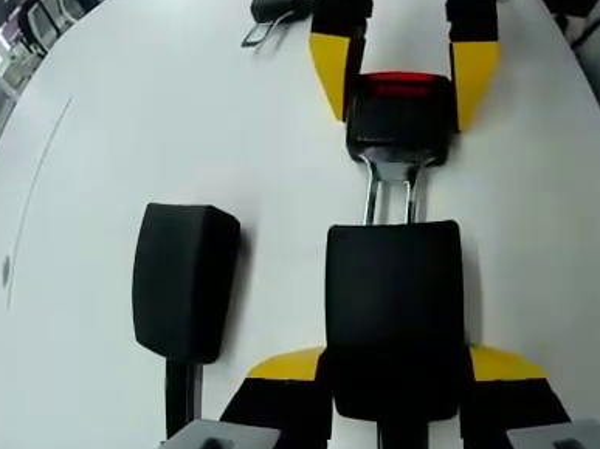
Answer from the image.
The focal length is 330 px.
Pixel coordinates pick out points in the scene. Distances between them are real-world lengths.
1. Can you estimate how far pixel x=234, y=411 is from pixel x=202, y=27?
~32.1 cm
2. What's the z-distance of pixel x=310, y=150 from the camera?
~17.3 cm
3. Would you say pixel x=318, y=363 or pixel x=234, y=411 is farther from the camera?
pixel x=318, y=363
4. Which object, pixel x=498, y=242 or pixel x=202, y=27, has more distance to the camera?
pixel x=202, y=27
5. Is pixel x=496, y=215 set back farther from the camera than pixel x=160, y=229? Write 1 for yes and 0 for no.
0
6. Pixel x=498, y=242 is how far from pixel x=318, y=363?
~9.1 cm
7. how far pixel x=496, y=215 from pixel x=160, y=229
~15.9 cm
